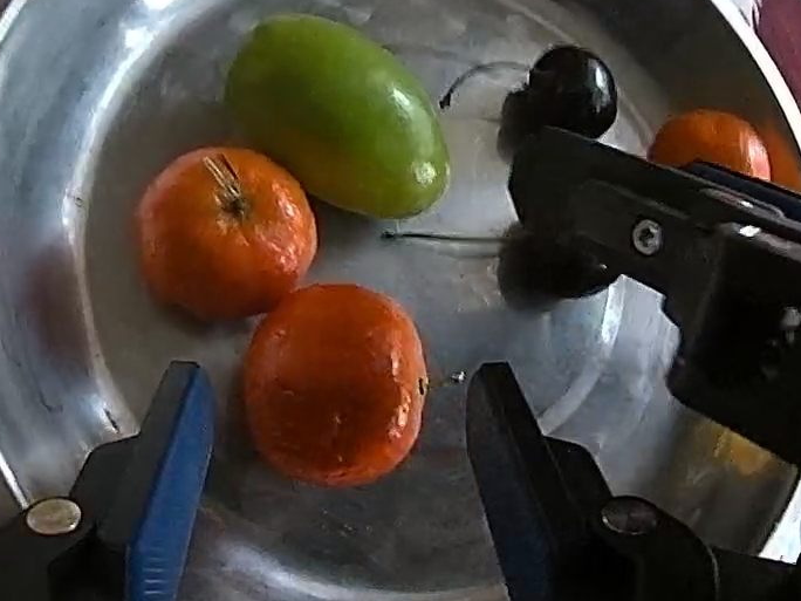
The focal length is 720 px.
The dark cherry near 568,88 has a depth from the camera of 7.3 inches.
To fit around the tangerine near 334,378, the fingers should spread 1.4 inches.
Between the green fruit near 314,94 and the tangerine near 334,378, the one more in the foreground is the tangerine.
